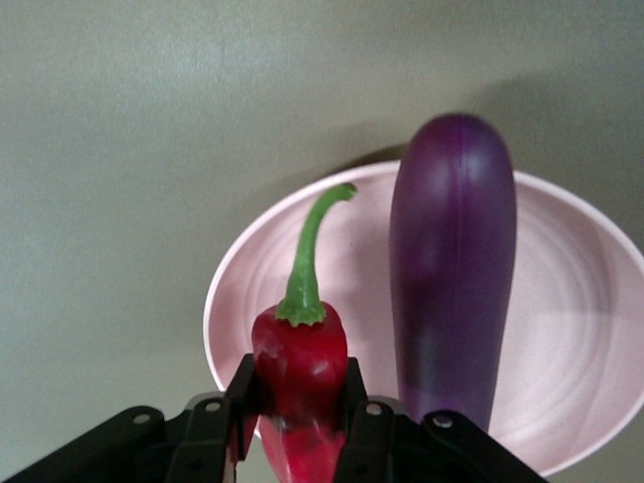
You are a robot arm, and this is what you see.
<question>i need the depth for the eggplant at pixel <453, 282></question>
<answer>113 mm</answer>
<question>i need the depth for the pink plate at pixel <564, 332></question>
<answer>172 mm</answer>
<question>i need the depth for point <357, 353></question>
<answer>200 mm</answer>
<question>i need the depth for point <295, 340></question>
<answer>126 mm</answer>
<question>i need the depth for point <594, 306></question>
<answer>160 mm</answer>
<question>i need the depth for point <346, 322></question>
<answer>194 mm</answer>
